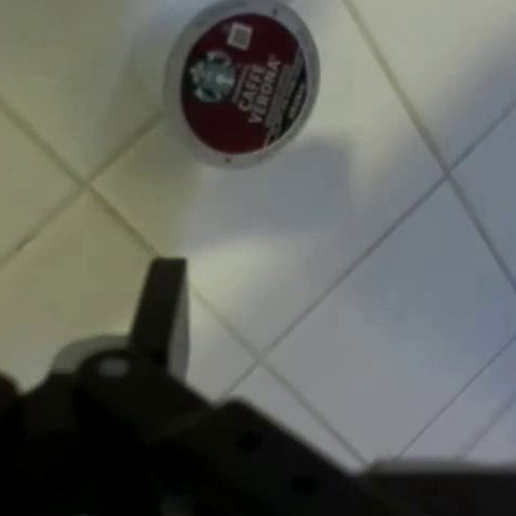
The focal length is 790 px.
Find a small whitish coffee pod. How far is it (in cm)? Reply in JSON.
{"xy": [239, 85], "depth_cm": 22.3}
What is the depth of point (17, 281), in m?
0.263
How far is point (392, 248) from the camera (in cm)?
33.7
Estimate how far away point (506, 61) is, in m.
0.329
